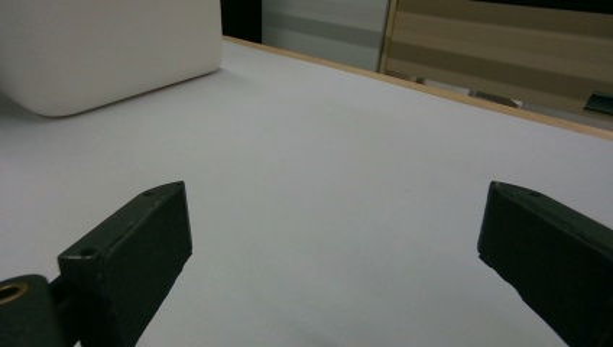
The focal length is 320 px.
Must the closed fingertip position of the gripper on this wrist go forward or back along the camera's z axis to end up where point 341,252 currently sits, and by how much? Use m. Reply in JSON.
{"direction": "forward", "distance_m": 0.078}

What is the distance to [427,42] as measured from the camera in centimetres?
136.0

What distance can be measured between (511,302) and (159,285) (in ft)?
0.58

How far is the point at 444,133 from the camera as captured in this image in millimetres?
325

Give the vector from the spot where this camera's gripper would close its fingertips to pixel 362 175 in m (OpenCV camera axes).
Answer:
(0.037, -0.004, 0.145)

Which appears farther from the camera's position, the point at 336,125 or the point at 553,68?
the point at 553,68

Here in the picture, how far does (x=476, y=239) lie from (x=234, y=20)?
1.58 m

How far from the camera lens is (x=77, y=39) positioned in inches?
11.37

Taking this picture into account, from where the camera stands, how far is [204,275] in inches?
6.78

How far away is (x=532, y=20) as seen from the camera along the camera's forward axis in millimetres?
1114

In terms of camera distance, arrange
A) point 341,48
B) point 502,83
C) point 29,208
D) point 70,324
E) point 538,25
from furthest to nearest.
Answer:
1. point 341,48
2. point 502,83
3. point 538,25
4. point 29,208
5. point 70,324

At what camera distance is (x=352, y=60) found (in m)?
1.57

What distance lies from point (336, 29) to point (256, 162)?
1.48 meters

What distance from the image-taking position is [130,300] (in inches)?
2.53

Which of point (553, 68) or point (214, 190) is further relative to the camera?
point (553, 68)

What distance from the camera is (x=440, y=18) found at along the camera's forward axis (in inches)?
50.65

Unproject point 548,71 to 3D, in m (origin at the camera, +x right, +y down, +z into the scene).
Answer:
(0.898, -0.376, 1.154)

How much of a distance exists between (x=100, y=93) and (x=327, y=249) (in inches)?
11.57

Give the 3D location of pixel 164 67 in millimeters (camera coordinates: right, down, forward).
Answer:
(-170, -127, 374)

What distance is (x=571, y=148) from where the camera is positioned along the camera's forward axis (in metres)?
0.31

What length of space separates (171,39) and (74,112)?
13.2 centimetres

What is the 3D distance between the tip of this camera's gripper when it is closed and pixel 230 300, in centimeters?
9.0

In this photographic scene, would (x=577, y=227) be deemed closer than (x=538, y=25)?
Yes

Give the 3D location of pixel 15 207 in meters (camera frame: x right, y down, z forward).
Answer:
(-0.194, 0.023, 0.208)

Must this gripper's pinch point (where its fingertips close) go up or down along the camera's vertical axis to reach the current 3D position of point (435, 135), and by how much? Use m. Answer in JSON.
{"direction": "up", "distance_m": 0.045}

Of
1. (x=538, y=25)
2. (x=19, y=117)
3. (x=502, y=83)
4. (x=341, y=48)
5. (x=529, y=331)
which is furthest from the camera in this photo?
(x=341, y=48)

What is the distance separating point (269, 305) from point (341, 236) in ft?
0.21
